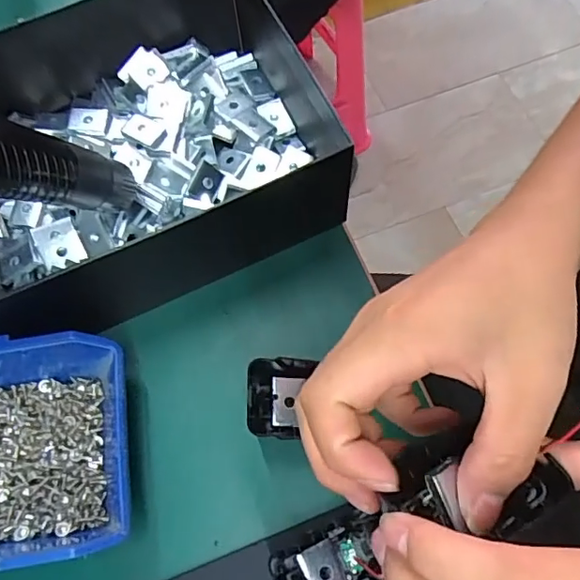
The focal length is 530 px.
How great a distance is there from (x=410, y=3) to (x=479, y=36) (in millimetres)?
218

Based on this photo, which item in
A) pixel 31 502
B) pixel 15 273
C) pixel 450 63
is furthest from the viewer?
pixel 450 63

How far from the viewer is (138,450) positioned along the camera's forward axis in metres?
0.322

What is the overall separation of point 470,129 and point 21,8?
1.080 metres

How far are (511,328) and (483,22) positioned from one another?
1488 millimetres

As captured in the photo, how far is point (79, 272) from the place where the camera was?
0.277 meters

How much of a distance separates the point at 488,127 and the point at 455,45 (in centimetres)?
27.0

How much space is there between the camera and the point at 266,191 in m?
0.291

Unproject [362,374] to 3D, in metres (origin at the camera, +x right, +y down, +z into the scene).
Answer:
(0.025, 0.030, 0.185)

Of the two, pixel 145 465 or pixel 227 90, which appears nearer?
pixel 145 465

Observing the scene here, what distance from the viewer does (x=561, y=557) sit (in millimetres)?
153

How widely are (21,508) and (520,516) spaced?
0.261 m

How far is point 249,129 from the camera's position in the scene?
37.7 centimetres

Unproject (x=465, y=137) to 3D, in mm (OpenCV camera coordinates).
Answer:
(419, -364, 1280)

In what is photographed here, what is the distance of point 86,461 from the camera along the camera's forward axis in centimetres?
30.6

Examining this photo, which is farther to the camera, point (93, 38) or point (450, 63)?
point (450, 63)

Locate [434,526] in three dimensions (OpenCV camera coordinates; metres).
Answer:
(0.045, 0.075, 0.166)

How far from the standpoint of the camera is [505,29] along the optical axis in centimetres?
141.3

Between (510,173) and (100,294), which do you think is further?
(510,173)

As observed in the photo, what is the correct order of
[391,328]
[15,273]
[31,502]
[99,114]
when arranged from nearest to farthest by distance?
[391,328]
[31,502]
[15,273]
[99,114]

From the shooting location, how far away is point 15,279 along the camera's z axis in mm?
345

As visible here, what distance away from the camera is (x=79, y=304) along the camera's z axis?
301mm

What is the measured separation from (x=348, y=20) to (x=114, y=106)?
2.323 ft
